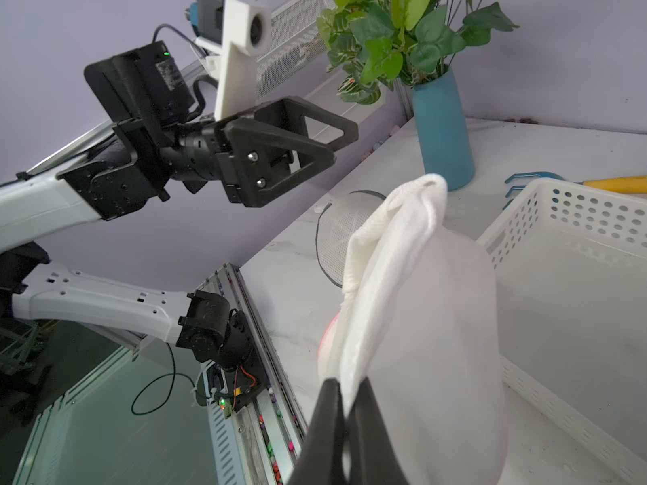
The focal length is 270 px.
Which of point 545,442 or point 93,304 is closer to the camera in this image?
point 545,442

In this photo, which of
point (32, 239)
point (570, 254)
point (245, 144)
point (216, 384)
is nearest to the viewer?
point (245, 144)

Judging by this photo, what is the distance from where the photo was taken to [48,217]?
314 millimetres

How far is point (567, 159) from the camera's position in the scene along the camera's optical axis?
1.522 ft

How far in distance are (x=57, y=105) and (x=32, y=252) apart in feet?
0.96

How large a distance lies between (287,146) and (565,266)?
1.340 ft

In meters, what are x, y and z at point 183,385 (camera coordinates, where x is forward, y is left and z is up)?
(0.589, 0.284, -0.273)

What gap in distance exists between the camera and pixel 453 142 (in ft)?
1.61

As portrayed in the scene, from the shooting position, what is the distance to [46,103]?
525 mm

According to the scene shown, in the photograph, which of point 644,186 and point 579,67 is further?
point 579,67

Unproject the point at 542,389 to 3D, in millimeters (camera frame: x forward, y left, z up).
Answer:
(236, -201, -125)

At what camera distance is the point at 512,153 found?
1.774ft

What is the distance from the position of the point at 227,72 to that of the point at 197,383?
55.4 centimetres

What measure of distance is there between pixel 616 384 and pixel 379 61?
43.7 cm

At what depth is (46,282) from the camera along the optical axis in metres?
0.40

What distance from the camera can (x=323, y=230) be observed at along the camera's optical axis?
493 millimetres

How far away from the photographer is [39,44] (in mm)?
493
